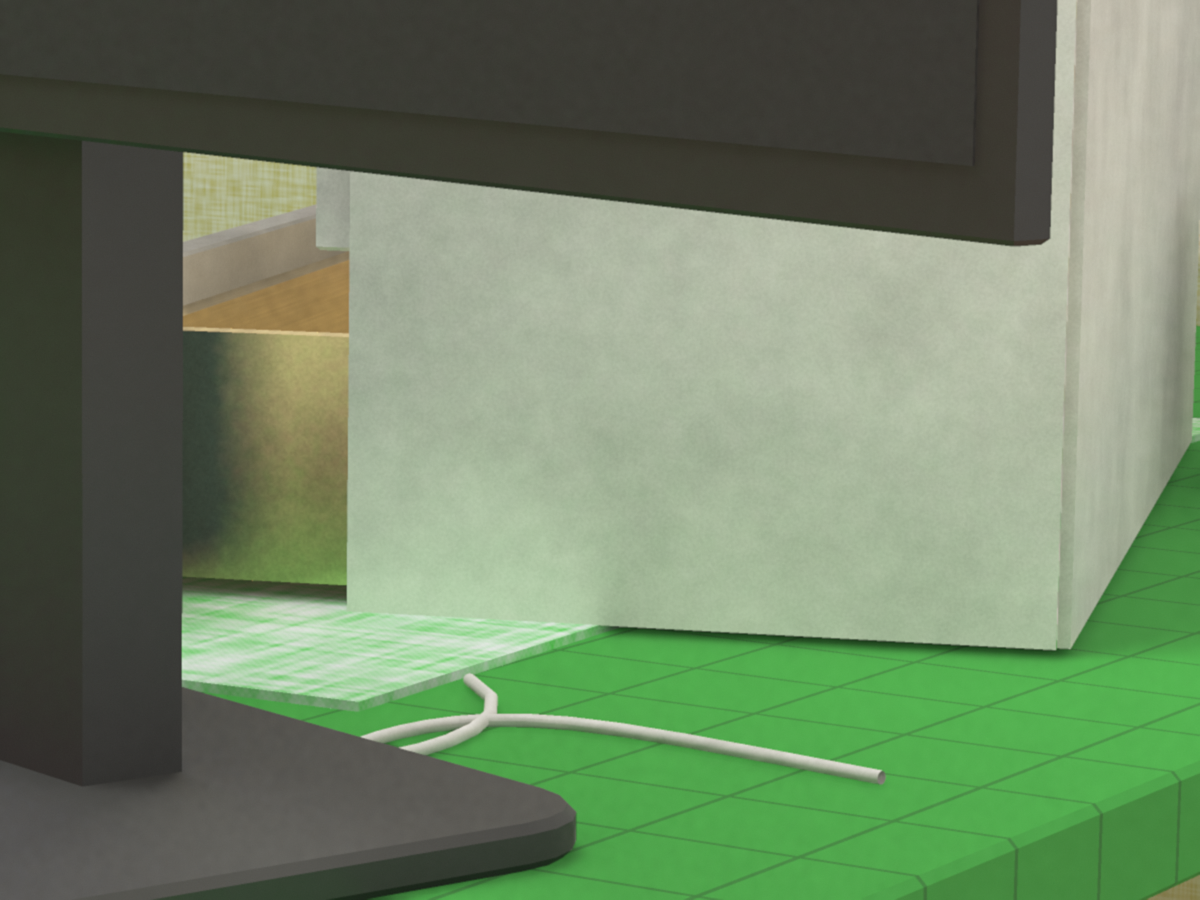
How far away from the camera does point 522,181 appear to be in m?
0.754

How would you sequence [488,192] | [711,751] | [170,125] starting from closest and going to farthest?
[170,125]
[711,751]
[488,192]

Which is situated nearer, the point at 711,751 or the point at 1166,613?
the point at 711,751

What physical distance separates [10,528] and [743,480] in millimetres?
266

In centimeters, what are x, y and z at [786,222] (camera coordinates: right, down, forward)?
(4.8, -5.9, 111.1)

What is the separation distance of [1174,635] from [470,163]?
434 mm

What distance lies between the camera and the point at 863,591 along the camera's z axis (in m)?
1.120

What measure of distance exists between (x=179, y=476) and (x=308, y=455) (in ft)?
0.831

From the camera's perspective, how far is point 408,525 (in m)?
1.143

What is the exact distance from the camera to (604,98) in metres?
0.734

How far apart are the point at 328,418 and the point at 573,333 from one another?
75 mm

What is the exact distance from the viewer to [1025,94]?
0.660 metres

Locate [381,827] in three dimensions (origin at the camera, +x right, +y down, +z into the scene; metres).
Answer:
(-0.044, 0.076, 0.865)

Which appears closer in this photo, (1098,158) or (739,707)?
(739,707)

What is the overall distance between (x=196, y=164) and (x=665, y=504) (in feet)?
3.622

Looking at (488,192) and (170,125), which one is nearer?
(170,125)

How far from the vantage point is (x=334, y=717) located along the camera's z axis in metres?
1.022

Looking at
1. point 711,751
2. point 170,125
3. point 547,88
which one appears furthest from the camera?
point 711,751

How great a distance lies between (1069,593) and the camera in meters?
1.111

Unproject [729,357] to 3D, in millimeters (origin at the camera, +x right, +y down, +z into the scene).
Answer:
(34, -24, 1119)

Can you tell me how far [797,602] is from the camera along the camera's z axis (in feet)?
3.687

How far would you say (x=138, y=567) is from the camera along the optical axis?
90.0 centimetres

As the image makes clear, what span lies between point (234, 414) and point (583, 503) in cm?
10.1
